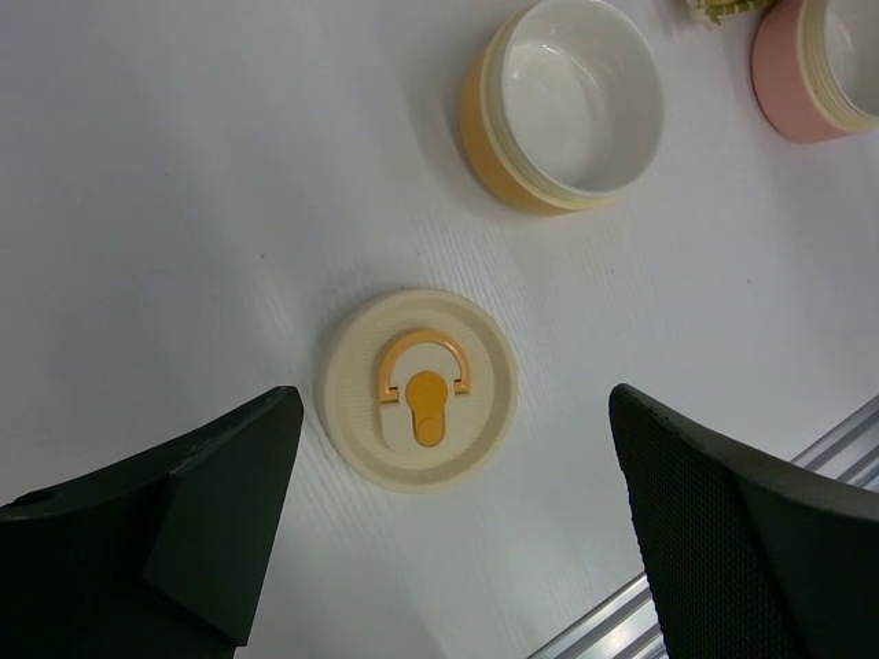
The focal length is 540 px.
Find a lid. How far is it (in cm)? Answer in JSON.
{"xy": [419, 408], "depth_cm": 29.8}
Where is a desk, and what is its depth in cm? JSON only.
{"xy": [165, 206], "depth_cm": 26.3}
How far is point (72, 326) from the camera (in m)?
0.250
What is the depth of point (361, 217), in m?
0.299
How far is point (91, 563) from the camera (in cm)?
6.6
